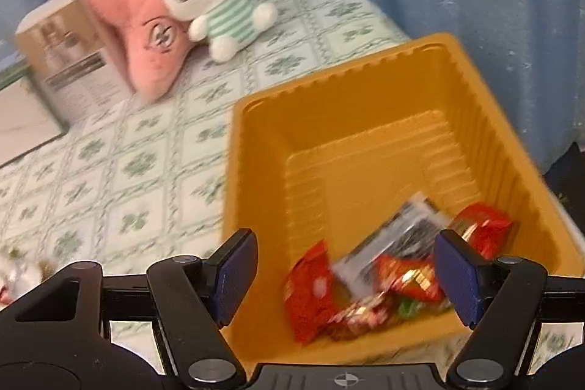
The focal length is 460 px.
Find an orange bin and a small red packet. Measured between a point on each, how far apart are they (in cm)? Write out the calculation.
Orange bin: at (331, 149), depth ≈ 44.9 cm
Small red packet: at (310, 306), depth ≈ 29.8 cm
Offset across the image ≈ 10.3 cm
Depth offset = 44.9 − 29.8 = 15.1 cm
Distance = √(offset across the image² + depth offset²) = √(10.3² + 15.1²) = 18.3 cm
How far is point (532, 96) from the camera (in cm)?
103.4
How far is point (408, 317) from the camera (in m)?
0.279
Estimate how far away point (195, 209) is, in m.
0.443
